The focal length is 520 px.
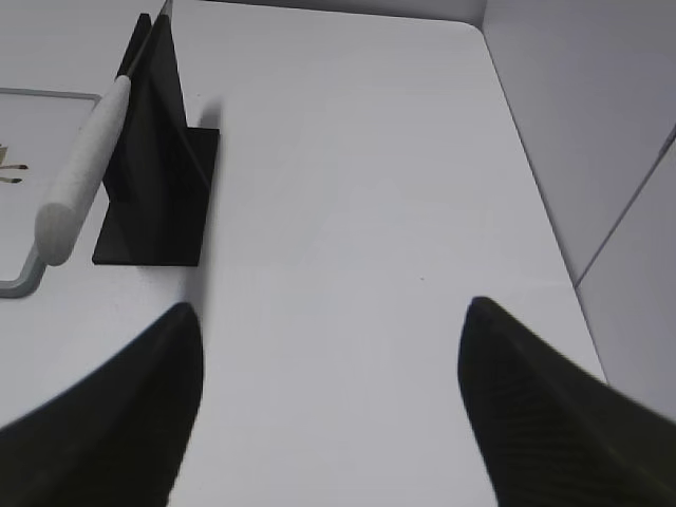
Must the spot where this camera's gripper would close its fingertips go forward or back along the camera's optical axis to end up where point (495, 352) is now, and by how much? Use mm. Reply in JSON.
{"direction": "back", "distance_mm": 21}

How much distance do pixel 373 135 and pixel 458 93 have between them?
12.6 centimetres

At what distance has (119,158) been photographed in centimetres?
30.9

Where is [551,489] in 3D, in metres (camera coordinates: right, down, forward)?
(0.032, 0.038, 0.079)

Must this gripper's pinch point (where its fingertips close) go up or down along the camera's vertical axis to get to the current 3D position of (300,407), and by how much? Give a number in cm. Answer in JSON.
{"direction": "down", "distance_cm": 8.9}

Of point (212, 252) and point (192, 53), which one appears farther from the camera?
point (192, 53)

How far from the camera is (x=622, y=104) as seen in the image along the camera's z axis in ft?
1.195

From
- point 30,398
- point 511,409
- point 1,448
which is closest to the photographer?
point 1,448

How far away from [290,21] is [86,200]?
442 millimetres

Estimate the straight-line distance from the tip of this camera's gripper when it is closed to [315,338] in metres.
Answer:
0.259

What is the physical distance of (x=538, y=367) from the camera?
88 millimetres

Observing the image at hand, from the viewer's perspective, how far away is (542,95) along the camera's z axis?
0.488 meters

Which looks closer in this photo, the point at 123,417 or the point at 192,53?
the point at 123,417

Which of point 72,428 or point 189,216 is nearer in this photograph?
point 72,428

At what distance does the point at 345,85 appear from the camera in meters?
0.560

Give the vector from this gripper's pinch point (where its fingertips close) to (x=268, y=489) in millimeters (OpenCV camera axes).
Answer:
(-41, 127, 190)

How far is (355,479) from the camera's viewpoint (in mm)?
319

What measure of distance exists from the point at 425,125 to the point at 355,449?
0.330 m

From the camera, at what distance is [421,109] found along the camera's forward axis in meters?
0.548

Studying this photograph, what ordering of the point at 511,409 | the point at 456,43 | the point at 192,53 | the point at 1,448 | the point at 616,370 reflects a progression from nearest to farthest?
1. the point at 1,448
2. the point at 511,409
3. the point at 616,370
4. the point at 192,53
5. the point at 456,43

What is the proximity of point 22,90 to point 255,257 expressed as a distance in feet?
0.950

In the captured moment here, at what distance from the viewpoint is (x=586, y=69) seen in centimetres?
41.2

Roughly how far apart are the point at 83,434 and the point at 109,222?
375 mm

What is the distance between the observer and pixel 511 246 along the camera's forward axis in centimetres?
44.6

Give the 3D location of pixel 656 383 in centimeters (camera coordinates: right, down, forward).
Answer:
(19.9, 9.4, 32.8)

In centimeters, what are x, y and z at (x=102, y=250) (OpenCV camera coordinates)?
(-18.0, 1.3, 39.7)

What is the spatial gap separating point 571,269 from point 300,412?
0.253 metres
